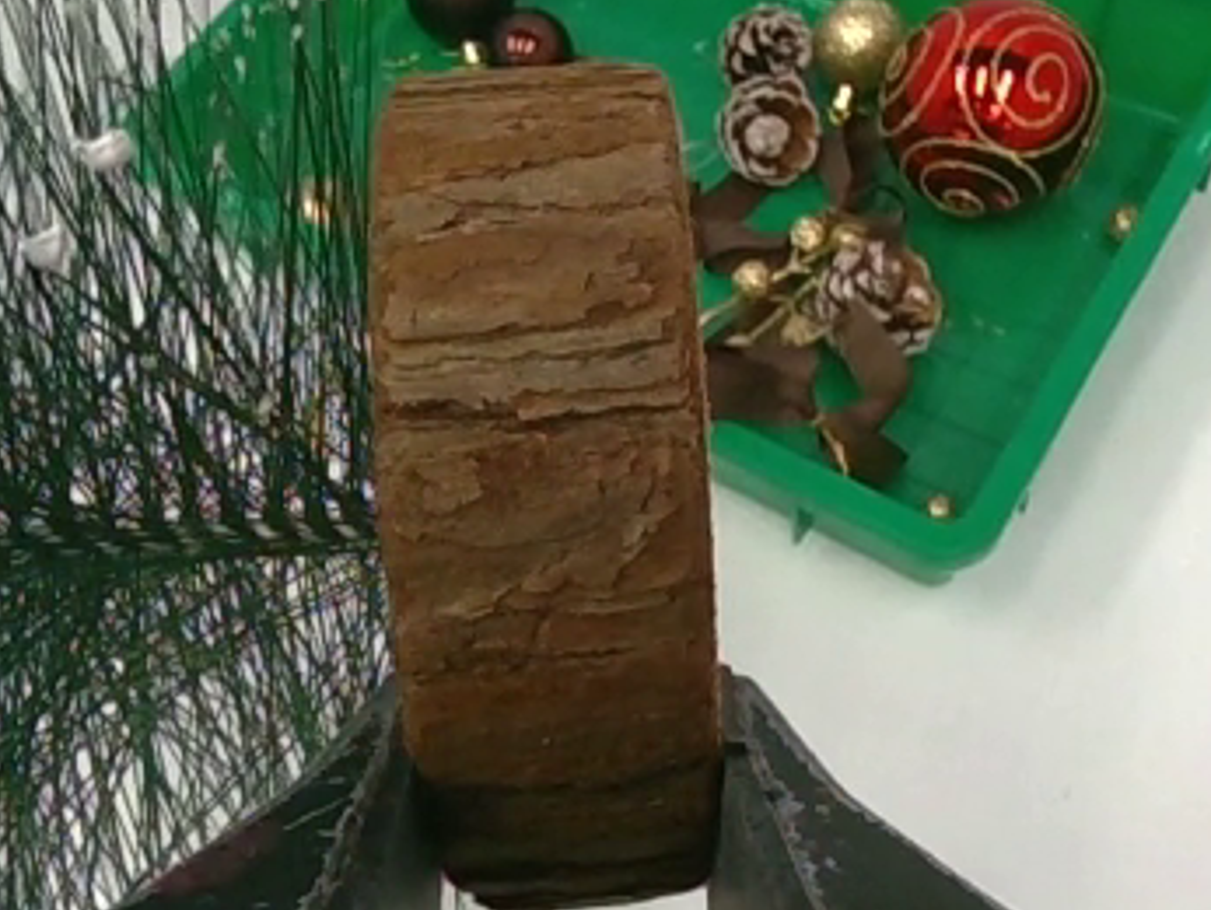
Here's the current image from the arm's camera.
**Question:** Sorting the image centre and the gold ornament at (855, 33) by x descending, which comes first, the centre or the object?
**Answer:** the object

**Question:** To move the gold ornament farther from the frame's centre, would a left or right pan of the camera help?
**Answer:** left

